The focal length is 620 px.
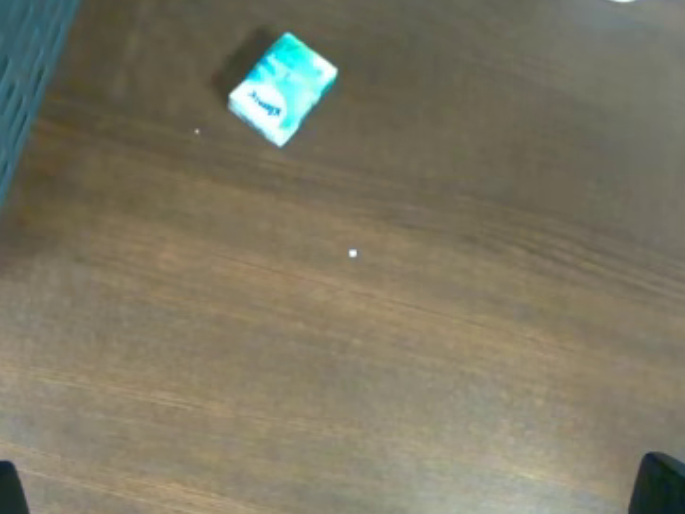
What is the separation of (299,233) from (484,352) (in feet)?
0.559

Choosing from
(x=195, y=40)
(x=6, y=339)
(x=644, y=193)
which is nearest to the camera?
(x=6, y=339)

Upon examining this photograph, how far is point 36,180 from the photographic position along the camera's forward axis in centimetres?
43.7

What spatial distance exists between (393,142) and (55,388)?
0.313m

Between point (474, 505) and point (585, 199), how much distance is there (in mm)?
273

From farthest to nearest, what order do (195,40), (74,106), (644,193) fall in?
(644,193), (195,40), (74,106)

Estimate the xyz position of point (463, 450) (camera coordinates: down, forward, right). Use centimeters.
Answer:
(14.4, 45.3, 9.0)

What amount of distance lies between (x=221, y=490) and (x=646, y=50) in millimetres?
546

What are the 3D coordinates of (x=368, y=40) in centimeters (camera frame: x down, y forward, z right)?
(-18.4, 52.7, 2.2)

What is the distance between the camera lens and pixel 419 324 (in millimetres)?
471

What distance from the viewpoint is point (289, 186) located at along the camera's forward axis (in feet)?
1.565

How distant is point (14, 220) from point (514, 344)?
383mm

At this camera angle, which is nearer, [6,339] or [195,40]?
[6,339]

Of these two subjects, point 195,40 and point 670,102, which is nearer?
point 195,40

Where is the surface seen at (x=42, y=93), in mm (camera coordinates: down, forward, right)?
(-119, 446, -219)

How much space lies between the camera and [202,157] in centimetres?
46.8

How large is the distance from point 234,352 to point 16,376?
0.476 feet

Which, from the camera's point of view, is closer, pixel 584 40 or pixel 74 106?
pixel 74 106

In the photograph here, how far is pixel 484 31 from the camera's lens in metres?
0.556

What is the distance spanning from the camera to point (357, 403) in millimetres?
445

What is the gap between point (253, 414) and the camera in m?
0.428

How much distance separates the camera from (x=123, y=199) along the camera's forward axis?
0.447 m

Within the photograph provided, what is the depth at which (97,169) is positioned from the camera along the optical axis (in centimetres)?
44.8
